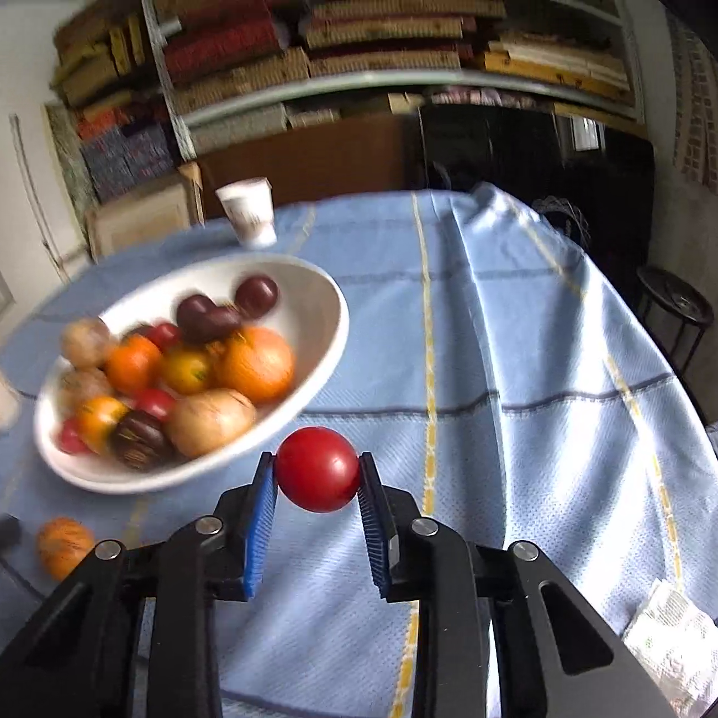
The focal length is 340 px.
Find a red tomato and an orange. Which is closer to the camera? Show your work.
Red tomato: pixel (317, 464), depth ≈ 11.0 cm
Orange: pixel (255, 365), depth ≈ 18.7 cm
Compare the depths: 11.0 < 18.7
Answer: red tomato
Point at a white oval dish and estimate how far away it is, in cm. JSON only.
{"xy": [311, 315], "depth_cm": 25.8}
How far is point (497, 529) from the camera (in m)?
0.124
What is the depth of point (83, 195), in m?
1.246
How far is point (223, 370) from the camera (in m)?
0.190
